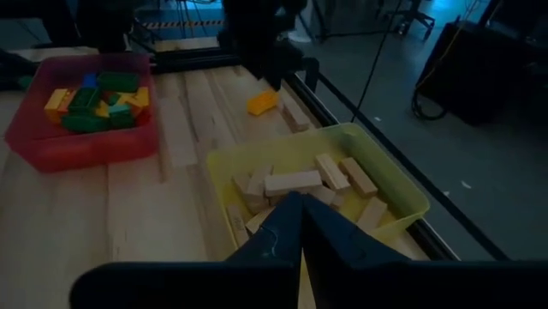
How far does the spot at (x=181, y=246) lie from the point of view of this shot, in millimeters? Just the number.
353
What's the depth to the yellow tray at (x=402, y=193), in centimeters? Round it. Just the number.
39
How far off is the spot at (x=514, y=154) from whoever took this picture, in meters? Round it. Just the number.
1.97
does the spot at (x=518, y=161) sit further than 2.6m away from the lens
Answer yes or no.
no
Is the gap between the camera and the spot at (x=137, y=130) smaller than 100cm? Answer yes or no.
yes
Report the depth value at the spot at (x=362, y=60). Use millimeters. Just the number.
2819
